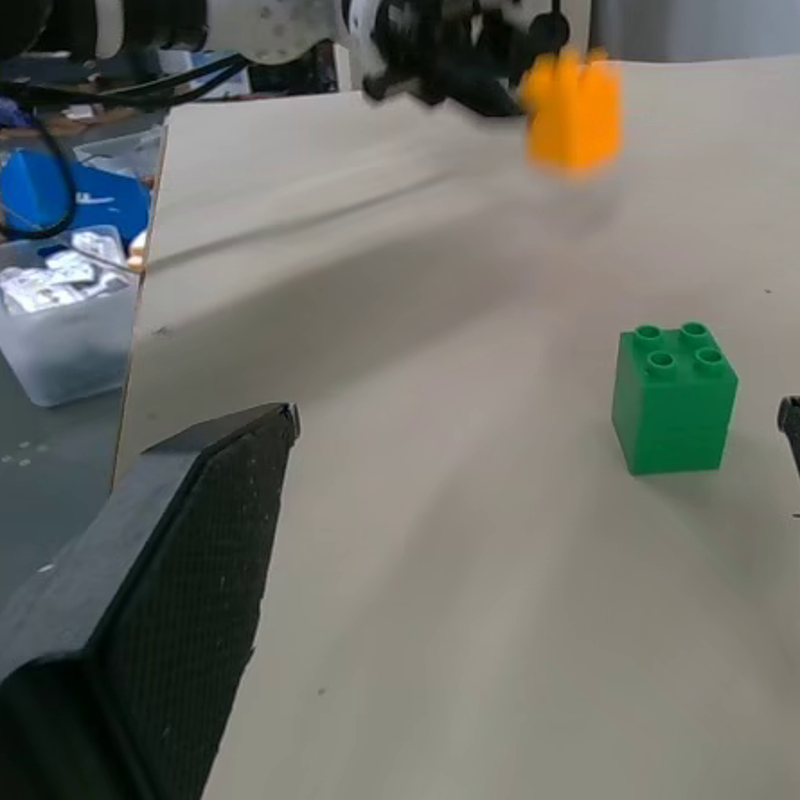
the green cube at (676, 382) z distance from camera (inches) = 8.7
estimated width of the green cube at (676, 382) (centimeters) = 4.2
